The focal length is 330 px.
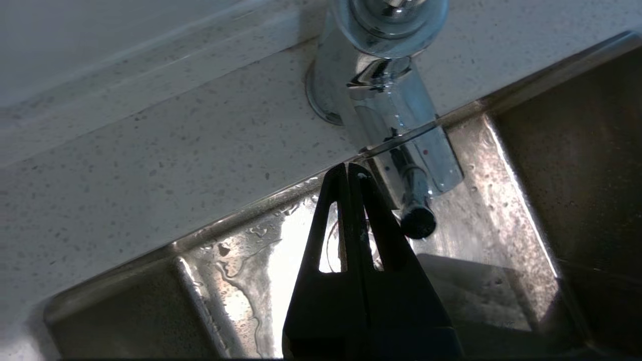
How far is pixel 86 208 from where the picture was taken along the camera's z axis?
0.825 feet

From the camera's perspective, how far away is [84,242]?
0.251 m

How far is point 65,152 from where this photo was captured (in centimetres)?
24.7

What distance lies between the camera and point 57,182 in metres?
0.249

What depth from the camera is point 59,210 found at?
249mm

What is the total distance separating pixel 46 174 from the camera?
0.247 metres

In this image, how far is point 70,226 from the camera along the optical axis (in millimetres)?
250
